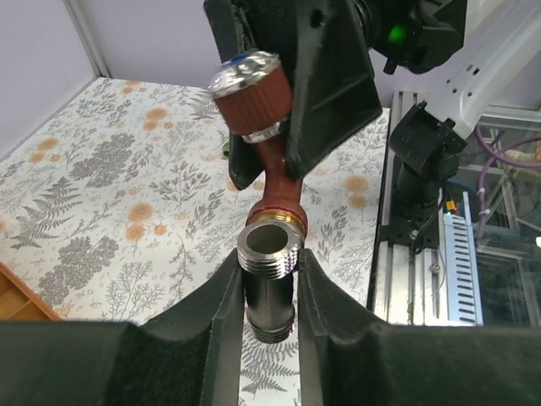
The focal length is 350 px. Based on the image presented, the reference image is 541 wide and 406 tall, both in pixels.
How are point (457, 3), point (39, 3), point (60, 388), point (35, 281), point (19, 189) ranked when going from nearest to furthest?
point (60, 388), point (457, 3), point (35, 281), point (19, 189), point (39, 3)

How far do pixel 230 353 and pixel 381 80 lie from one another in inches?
30.66

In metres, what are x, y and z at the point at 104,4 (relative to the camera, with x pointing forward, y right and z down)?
(0.800, -0.370, -0.442)

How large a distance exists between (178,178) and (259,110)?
0.49m

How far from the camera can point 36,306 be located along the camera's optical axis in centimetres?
42.4

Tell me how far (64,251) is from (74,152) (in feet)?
0.80

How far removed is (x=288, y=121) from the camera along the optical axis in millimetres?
165

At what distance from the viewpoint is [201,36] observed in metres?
0.79

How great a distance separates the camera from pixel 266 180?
0.17 meters

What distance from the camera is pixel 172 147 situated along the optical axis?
2.224 ft

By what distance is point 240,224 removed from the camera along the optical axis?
54.1 cm

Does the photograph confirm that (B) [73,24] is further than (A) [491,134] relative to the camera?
Yes

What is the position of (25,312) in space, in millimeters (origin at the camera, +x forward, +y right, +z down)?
(418, -290, 130)

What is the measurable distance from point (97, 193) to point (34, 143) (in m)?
0.23

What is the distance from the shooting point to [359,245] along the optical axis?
1.647 ft

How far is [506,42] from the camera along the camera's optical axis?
392 millimetres

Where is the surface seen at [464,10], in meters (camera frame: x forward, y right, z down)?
(0.293, 0.163, -0.162)

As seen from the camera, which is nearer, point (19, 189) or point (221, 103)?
point (221, 103)

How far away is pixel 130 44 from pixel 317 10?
2.698 ft

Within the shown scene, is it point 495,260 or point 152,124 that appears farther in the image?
point 152,124

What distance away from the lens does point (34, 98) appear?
0.76m

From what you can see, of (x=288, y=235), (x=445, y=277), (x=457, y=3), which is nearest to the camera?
(x=288, y=235)

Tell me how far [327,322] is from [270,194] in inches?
3.55
